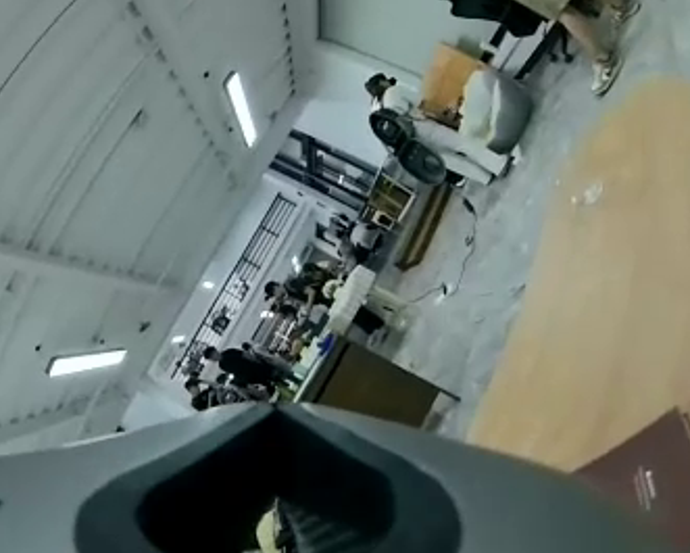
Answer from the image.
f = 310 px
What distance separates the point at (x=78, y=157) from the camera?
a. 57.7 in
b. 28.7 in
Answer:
a.
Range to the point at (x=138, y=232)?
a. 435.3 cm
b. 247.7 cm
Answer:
b.
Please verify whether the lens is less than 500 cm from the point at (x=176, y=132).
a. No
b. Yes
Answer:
b.
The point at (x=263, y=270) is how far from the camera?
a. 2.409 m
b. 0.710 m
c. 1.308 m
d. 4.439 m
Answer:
d.
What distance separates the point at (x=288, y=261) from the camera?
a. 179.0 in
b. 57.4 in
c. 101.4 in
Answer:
a.
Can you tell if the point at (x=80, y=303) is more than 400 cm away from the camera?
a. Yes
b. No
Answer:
b.
